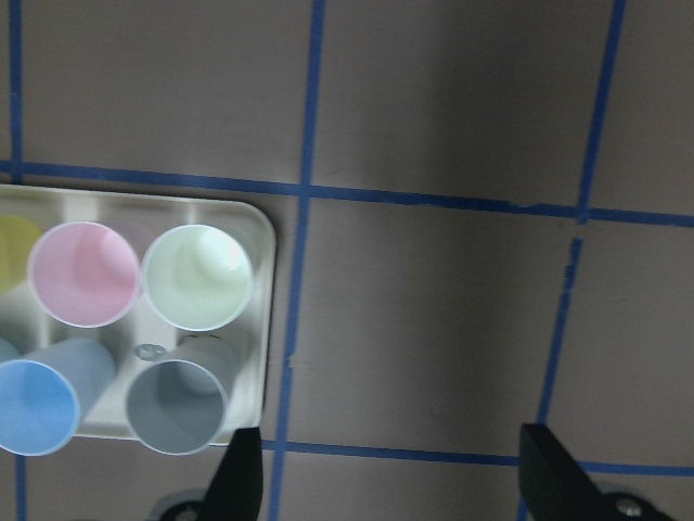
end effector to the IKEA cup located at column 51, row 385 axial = 9.3 inches
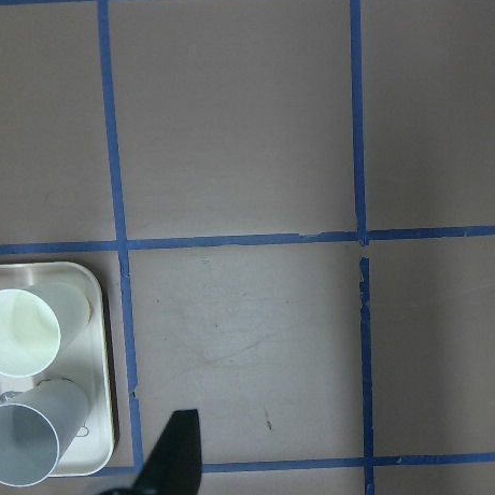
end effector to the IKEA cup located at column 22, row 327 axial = 12.2 inches
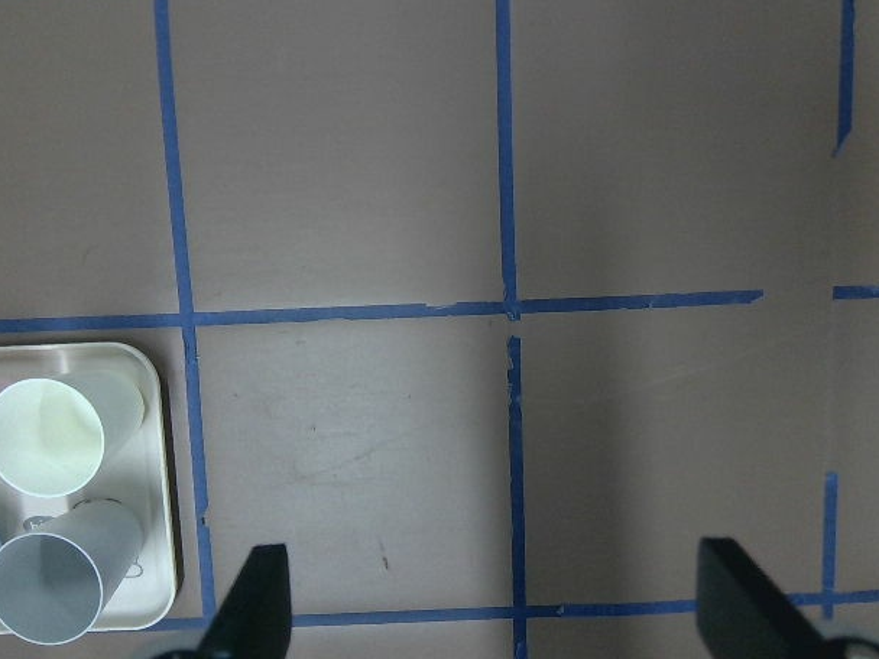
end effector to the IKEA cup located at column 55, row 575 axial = 11.2 inches
